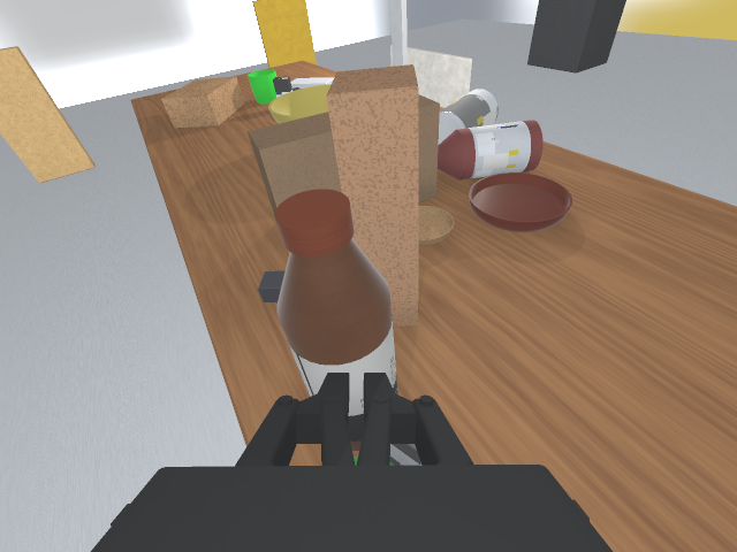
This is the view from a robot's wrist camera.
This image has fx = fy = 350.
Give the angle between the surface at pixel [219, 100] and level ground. 90 deg
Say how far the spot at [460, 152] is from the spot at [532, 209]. 11.4 cm
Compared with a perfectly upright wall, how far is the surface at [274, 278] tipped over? 90 deg
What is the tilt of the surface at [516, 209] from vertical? 90 deg
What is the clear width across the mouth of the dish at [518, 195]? 10.8 cm
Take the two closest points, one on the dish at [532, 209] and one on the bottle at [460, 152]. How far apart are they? 0.7 cm
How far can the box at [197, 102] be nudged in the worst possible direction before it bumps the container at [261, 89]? 2.6 cm
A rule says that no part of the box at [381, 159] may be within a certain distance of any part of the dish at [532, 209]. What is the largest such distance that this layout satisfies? 12.5 cm
